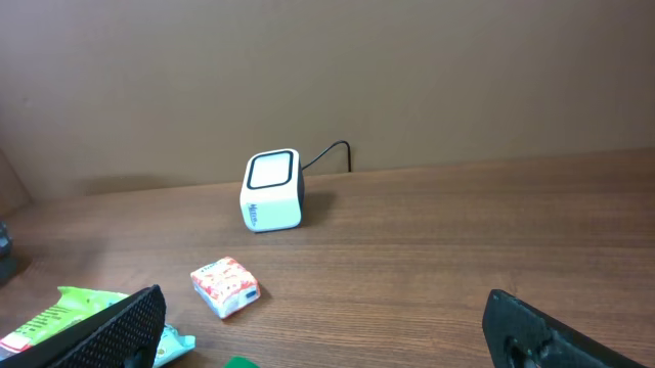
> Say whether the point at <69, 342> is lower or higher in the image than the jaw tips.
lower
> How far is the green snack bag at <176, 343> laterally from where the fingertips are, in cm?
left: 13.8
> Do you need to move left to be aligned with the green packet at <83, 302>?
yes
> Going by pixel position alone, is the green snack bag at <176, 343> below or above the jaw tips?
below
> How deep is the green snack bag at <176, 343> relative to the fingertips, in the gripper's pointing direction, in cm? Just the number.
14.4
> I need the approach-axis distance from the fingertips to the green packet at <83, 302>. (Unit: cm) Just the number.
21.8
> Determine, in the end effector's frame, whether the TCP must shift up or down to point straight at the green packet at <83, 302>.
down
